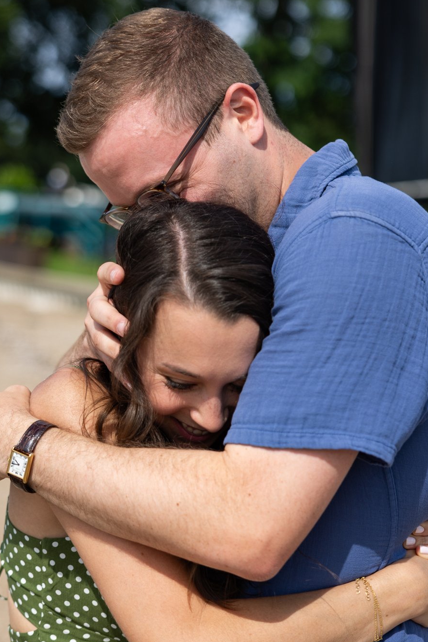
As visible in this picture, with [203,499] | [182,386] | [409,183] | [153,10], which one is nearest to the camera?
[203,499]

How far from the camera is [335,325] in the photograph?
4.11ft

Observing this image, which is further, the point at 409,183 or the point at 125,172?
the point at 409,183

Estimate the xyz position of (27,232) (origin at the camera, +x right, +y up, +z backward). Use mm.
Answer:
(-4773, 2268, -21392)

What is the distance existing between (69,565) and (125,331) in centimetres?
46

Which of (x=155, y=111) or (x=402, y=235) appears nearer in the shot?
(x=402, y=235)

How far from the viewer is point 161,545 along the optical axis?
4.34 ft

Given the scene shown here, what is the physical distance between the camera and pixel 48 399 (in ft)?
5.19

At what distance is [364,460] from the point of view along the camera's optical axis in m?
1.36

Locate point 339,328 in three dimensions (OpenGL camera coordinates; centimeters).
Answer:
(19, -1, -125)

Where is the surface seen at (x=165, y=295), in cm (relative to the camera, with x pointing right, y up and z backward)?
(-9, 4, -147)

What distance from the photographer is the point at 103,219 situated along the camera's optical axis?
78.6 inches

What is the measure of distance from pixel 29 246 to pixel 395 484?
17.4 meters

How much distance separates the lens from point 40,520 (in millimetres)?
1580

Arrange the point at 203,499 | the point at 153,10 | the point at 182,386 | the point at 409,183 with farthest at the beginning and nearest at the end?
1. the point at 409,183
2. the point at 153,10
3. the point at 182,386
4. the point at 203,499

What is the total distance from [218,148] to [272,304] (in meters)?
0.43

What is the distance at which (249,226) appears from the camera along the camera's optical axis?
155 centimetres

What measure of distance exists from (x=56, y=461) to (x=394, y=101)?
499 inches

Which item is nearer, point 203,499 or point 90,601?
point 203,499

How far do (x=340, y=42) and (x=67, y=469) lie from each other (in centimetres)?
3085

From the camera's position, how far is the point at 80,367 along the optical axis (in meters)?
1.63

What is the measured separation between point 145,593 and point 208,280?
0.54 m

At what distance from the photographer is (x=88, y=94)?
176 cm
